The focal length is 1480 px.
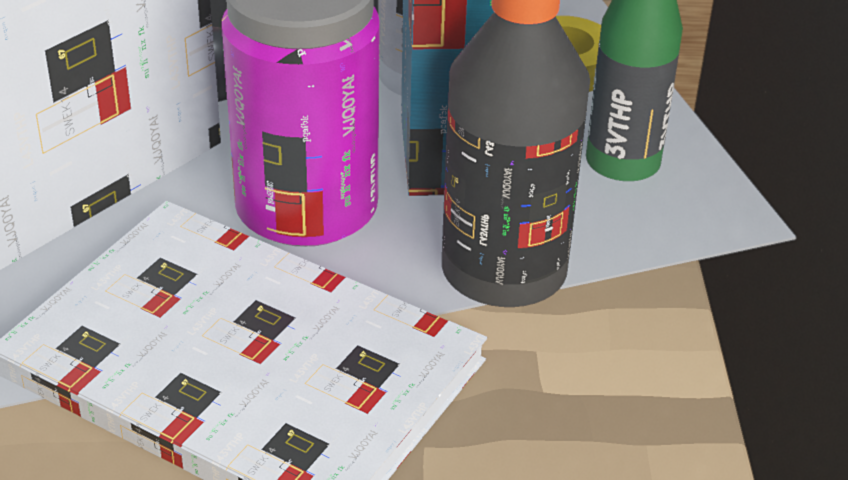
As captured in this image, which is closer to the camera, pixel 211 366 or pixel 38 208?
pixel 211 366

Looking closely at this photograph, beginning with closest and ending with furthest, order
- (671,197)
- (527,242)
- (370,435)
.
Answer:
(370,435), (527,242), (671,197)

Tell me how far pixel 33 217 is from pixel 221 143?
12.6 cm

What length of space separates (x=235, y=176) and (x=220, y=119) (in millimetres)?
101

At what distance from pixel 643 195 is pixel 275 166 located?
20.7cm

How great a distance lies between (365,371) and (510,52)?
0.157 m

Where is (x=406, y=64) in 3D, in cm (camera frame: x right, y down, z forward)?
(-0.9, -9.3, 78.3)

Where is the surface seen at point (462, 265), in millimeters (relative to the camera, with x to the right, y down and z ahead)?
(19, 12, 723)

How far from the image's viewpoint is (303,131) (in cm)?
70.6

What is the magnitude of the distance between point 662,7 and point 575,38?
15.3 cm

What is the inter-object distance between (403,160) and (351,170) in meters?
0.090

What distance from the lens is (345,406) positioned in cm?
65.4

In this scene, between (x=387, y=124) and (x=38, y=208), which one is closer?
(x=38, y=208)

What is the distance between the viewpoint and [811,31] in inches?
53.05

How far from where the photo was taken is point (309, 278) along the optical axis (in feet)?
2.358

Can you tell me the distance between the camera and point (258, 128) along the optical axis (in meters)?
0.711

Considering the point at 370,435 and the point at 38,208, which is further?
the point at 38,208

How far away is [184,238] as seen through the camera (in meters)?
0.739

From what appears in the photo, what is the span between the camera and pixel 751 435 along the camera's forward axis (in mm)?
1554

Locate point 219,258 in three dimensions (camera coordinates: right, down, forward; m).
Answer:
(-0.101, 0.009, 0.728)

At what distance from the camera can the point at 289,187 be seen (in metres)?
0.728

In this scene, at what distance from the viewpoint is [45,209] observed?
74.4 cm

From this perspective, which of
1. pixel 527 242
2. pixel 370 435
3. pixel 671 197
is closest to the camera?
pixel 370 435
